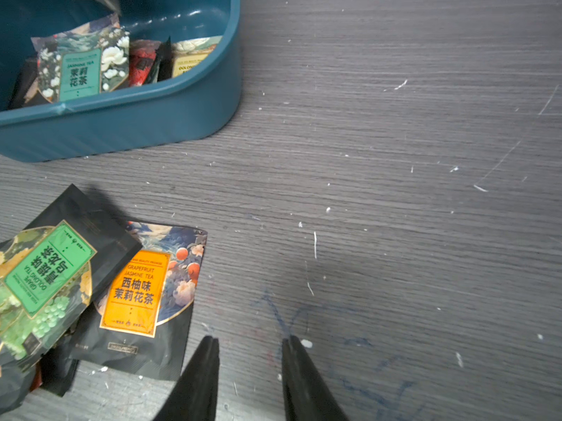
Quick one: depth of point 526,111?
6.9 inches
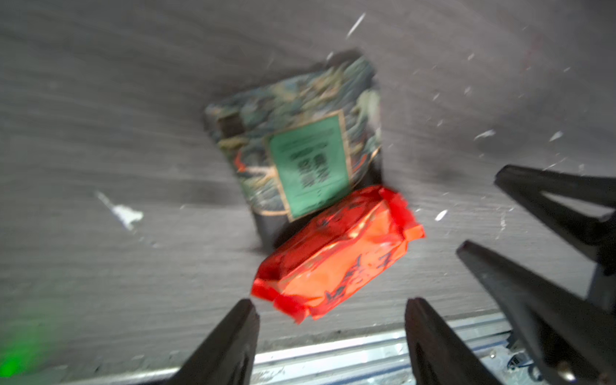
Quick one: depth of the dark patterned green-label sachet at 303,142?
4.3 inches
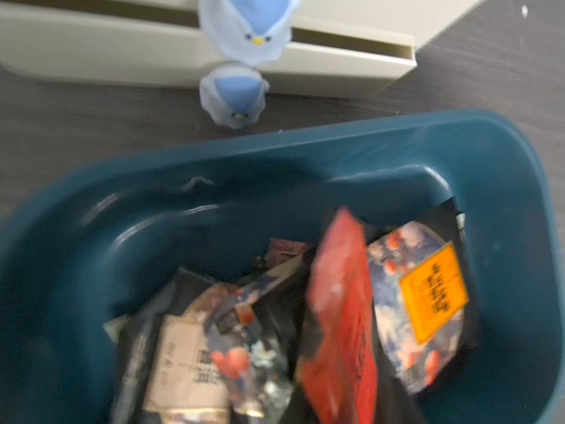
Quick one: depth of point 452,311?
6.9 inches
